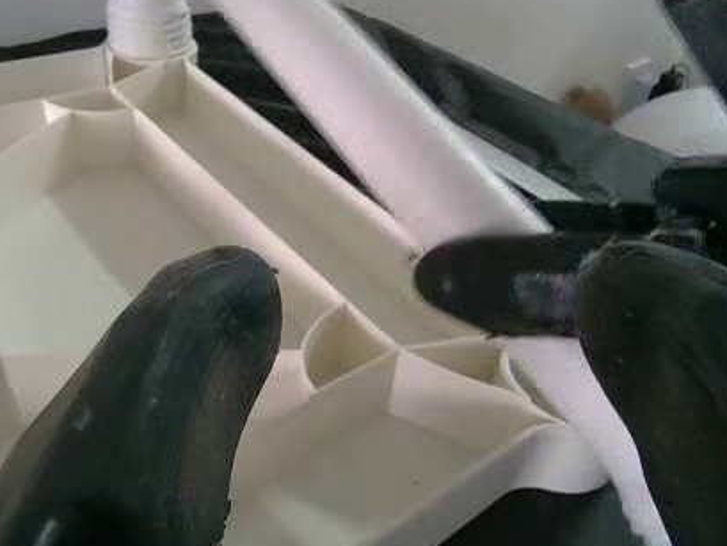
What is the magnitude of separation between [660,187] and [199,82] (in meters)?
0.249

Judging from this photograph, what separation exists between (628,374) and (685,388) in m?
0.014

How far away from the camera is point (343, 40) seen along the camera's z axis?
0.200 meters

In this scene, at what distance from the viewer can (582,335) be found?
10.1 cm

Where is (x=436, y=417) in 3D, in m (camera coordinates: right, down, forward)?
(0.023, 0.046, 0.231)

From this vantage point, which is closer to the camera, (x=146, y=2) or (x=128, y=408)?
(x=128, y=408)

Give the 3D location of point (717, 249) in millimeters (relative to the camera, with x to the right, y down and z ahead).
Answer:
(82, -5, 164)

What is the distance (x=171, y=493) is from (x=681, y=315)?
5.3 cm

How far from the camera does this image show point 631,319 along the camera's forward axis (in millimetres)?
84

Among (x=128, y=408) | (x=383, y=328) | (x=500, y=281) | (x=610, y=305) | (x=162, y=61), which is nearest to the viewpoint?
(x=128, y=408)

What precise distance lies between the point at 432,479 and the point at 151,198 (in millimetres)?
183

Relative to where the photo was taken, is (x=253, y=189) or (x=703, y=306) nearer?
(x=703, y=306)

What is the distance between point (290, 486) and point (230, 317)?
13.9cm

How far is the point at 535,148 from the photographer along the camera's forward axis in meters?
0.452

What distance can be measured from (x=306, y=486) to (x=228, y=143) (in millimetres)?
188

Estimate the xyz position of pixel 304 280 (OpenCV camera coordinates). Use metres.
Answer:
(-0.021, 0.002, 0.262)

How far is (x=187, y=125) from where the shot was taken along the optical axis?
36.0cm

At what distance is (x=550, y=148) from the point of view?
0.453 meters

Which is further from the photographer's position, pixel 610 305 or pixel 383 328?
pixel 383 328

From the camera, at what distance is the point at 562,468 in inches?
9.02

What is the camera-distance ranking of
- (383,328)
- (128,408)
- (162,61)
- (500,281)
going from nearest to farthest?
(128,408) < (500,281) < (383,328) < (162,61)

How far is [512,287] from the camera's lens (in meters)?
0.172

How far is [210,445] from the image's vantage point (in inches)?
2.95
